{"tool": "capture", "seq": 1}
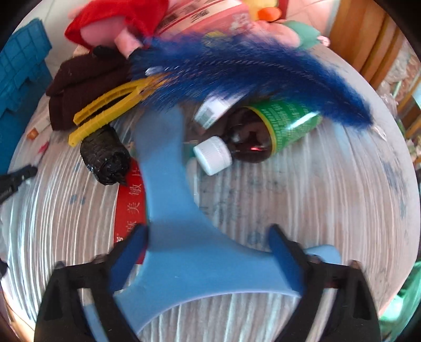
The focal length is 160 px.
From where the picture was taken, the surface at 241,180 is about 0.144 m away.
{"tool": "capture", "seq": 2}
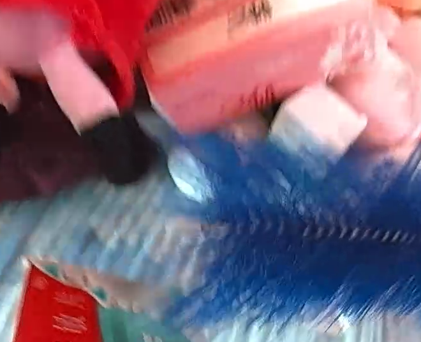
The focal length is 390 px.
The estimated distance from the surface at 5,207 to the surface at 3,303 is 0.061 m.
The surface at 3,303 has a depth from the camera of 0.164 m.
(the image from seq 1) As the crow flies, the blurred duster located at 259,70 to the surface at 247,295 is 0.177 m.
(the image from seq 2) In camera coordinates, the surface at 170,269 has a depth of 0.189 m.
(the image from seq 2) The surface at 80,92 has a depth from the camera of 0.160 m.
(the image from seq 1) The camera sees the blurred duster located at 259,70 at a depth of 0.096 m.
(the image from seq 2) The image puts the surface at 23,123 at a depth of 0.184 m.
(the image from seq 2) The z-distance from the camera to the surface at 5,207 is 0.203 m.
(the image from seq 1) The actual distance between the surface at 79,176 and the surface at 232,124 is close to 0.177 m.
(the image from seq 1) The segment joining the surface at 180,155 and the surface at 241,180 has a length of 0.058 m.
